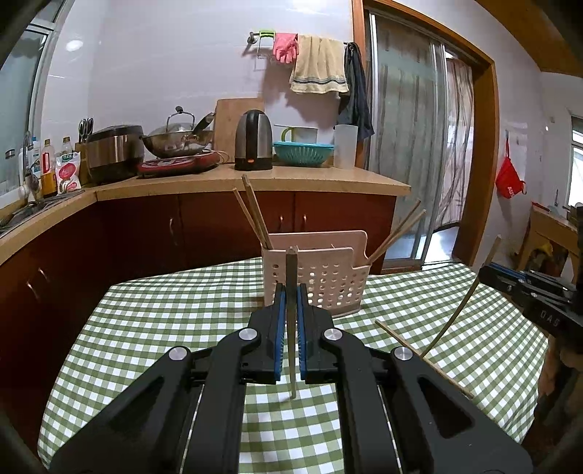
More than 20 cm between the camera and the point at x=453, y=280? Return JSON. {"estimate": true}
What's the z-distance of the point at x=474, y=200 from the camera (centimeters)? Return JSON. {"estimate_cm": 160.8}
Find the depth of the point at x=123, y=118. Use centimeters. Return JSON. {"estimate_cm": 92.6}
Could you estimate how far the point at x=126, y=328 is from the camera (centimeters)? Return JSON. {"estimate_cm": 30.6}
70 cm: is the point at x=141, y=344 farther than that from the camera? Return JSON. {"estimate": false}
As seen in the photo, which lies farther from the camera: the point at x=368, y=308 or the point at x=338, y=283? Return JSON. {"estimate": "point at x=368, y=308"}
